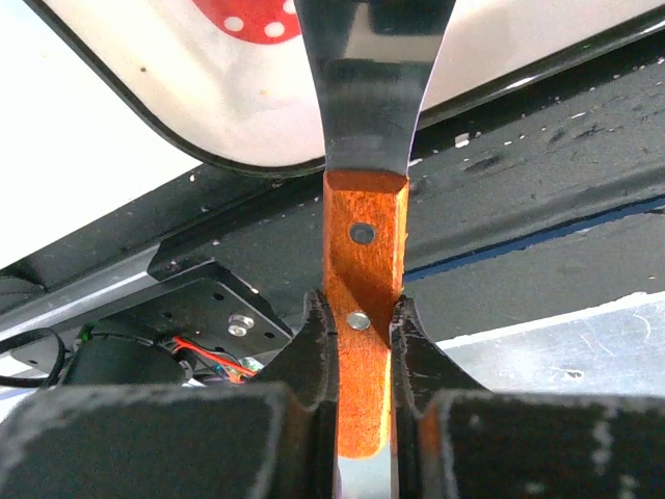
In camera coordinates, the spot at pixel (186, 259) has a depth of 23.0 centimeters.
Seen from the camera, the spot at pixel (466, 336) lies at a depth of 24.3 centimeters.
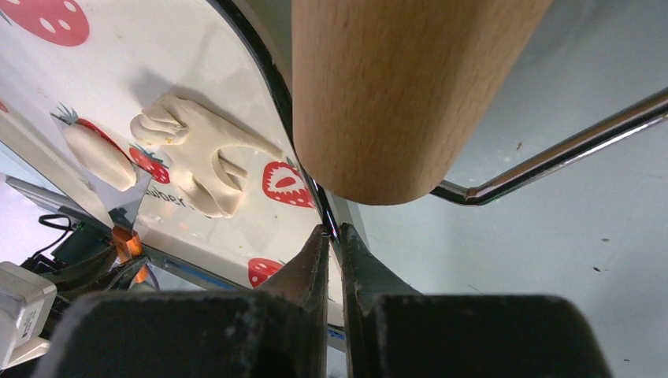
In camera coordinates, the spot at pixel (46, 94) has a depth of 21.4 centimeters.
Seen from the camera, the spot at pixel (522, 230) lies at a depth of 11.8 centimeters.
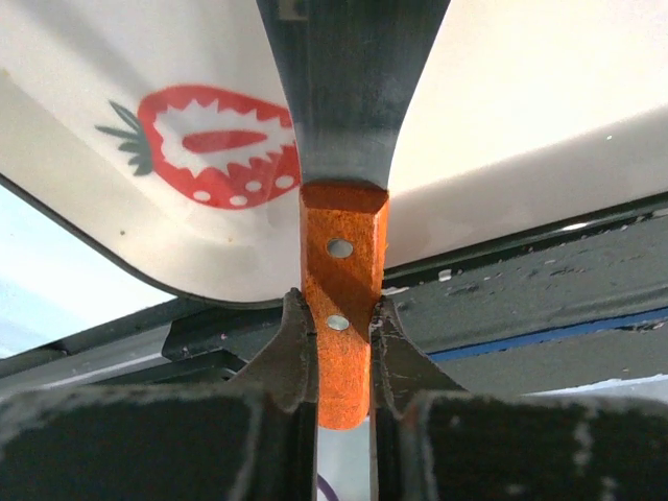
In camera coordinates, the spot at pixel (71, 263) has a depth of 20.1 centimeters.
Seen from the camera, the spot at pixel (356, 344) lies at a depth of 10.1 centimeters.
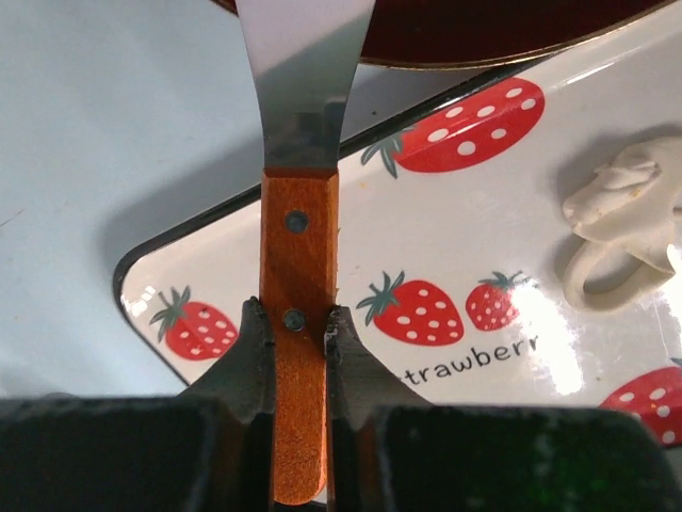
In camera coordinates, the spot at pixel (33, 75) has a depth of 21.5 centimeters.
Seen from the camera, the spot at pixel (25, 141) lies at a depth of 23.5 centimeters.
